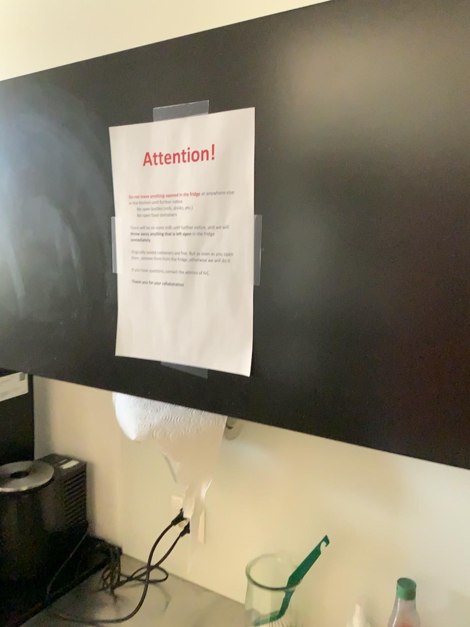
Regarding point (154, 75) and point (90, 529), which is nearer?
point (154, 75)

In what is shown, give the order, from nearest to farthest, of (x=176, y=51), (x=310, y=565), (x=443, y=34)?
(x=443, y=34) → (x=176, y=51) → (x=310, y=565)

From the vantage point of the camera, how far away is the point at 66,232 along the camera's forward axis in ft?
2.43

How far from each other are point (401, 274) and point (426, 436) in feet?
0.52

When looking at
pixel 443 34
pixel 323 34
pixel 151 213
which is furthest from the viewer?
pixel 151 213

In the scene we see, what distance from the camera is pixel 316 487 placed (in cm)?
98

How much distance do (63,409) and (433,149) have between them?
3.72 feet

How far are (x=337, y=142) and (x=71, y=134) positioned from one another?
39 centimetres

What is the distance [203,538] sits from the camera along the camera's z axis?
3.65 ft

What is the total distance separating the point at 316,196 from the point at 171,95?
227 millimetres

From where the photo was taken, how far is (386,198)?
0.50 m

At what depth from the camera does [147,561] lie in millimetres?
1178

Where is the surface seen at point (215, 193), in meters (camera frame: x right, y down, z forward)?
(-0.02, -0.13, 0.60)

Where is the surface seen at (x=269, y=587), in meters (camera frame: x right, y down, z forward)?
(0.07, 0.56, 1.04)

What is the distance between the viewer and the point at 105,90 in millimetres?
672

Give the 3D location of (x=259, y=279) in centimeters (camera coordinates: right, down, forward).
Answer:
(3, -3, 58)

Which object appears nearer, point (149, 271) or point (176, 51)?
point (176, 51)

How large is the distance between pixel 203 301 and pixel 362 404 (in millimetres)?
217

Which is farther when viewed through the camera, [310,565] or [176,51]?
[310,565]

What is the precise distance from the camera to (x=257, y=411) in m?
0.61

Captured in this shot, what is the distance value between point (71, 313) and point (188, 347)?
0.21m

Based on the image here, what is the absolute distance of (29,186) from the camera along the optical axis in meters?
0.78

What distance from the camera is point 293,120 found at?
54 centimetres
